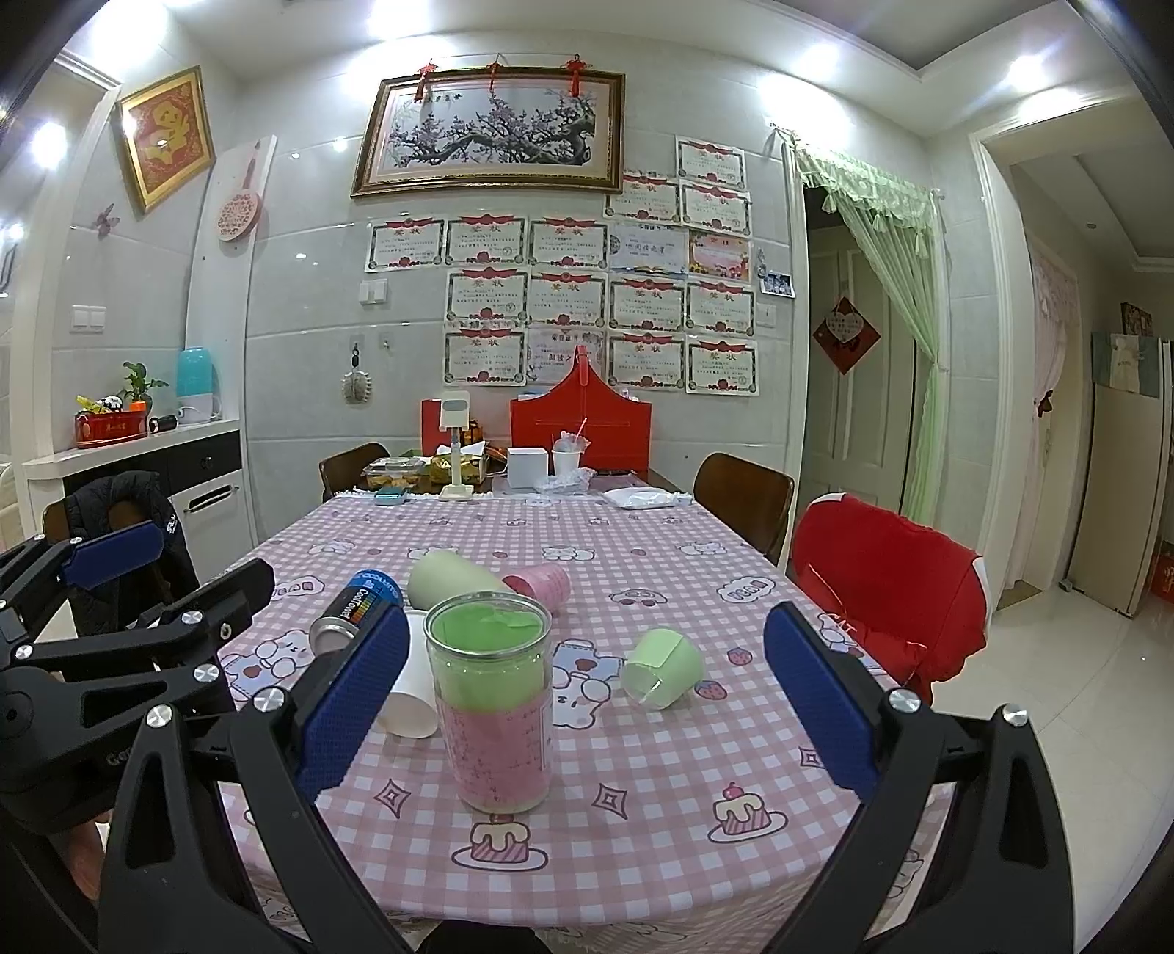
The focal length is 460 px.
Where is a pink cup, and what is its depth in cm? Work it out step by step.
Location: (541, 585)
Opposite edges: (520, 567), (568, 599)
Size in the image = √((568 - 520)² + (599 - 567)²) = 58 px
Real size ≈ 6.5 cm
Distance = focal length · real size / size in the image = 460 · 6.5 / 58 = 51.6 cm
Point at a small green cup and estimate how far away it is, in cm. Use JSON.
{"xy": [660, 663], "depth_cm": 33.0}
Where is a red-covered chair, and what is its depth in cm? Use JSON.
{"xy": [891, 588], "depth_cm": 59.2}
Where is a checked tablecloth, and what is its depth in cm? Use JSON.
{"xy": [660, 772], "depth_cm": 27.1}
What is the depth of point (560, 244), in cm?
140.1
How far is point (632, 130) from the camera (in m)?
1.32
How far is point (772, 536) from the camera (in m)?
0.92
